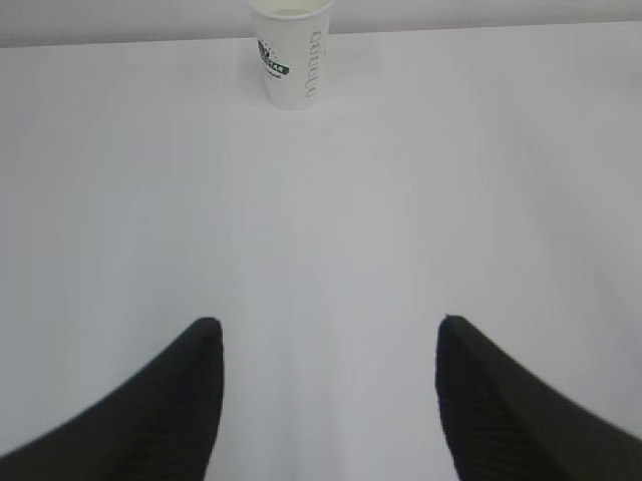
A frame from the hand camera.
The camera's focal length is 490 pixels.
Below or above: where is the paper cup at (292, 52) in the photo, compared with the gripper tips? above
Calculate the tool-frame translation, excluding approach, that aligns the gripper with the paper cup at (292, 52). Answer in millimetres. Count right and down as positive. (-32, -56)
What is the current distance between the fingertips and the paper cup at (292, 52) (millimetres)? 408
